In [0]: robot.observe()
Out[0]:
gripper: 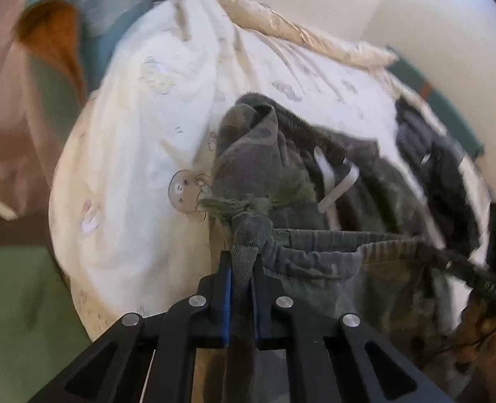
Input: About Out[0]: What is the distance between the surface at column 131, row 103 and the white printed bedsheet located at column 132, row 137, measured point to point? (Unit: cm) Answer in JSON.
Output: {"value_cm": 3.7}
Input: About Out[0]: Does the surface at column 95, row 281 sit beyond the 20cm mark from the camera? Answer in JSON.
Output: {"value": false}
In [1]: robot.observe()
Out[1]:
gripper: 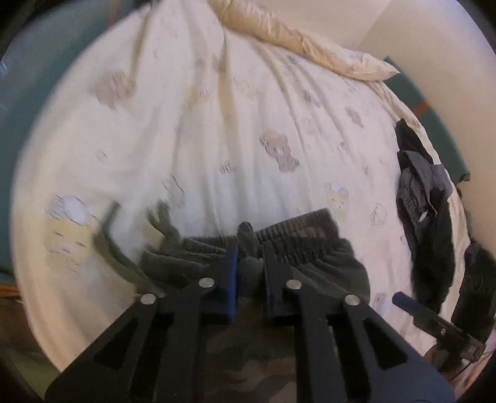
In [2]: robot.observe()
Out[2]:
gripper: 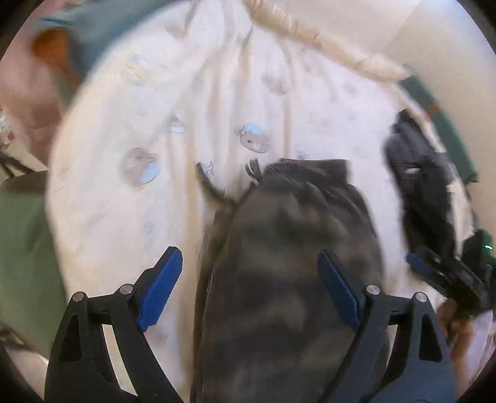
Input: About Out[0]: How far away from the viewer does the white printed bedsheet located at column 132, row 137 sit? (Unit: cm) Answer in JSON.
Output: {"value_cm": 16.8}
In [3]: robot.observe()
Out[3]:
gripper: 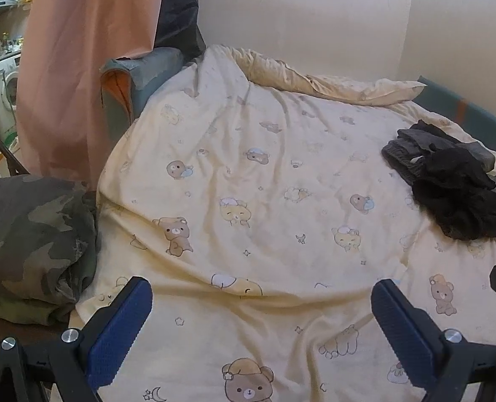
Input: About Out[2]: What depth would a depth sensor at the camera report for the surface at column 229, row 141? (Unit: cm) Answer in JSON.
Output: {"value_cm": 25.0}
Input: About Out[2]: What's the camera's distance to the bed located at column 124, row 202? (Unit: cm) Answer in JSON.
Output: {"value_cm": 17.3}
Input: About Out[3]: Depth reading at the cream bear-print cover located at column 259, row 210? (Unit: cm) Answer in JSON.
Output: {"value_cm": 41.0}
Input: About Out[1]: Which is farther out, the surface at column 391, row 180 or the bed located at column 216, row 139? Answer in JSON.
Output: {"value": "surface at column 391, row 180"}
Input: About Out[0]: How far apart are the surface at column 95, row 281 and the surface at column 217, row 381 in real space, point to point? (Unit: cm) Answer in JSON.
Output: {"value_cm": 11.2}
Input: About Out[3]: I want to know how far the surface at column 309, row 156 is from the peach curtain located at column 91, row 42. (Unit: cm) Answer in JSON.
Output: {"value_cm": 65.4}
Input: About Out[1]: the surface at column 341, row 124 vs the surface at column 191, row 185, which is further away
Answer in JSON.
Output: {"value": "surface at column 341, row 124"}
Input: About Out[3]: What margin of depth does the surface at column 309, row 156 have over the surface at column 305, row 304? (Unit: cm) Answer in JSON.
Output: {"value_cm": 28.7}
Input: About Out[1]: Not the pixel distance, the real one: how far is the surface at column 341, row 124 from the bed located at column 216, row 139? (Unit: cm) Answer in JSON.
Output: {"value_cm": 29.9}
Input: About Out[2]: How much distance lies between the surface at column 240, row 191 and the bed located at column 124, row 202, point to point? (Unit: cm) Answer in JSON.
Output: {"value_cm": 13.6}
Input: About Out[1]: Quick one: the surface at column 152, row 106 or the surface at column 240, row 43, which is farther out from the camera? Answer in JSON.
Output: {"value": "surface at column 240, row 43"}
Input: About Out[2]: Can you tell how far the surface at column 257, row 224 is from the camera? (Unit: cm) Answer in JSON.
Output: {"value_cm": 17.9}
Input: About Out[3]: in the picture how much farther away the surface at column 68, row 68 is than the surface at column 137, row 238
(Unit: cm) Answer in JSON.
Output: {"value_cm": 19.9}
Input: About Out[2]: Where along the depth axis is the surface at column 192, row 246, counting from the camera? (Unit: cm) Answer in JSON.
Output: {"value_cm": 19.0}
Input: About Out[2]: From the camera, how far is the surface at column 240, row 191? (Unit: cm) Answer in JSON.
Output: {"value_cm": 23.0}
